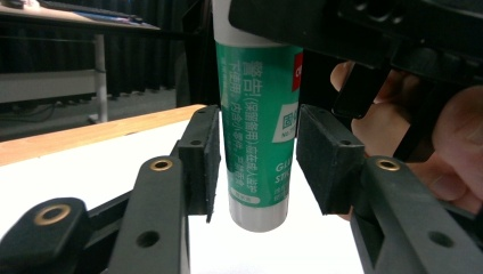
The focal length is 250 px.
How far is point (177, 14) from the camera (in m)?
2.39
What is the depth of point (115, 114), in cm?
191.7
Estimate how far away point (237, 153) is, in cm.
8.8
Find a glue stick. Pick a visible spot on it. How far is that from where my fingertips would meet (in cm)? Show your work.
Where the fingertips would meet: pixel (263, 151), depth ≈ 11.2 cm
Glue stick: pixel (259, 63), depth ≈ 6.7 cm
Ahead = object depth - fingertip depth = 6.7 - 11.2 = -4.5 cm
Right of the fingertips ≈ -0.6 cm
Down from the fingertips ≈ -2.6 cm
Distance = √(ahead² + right² + down²) = √((-4.5)² + (-0.6)² + (-2.6)²) = 5.2 cm
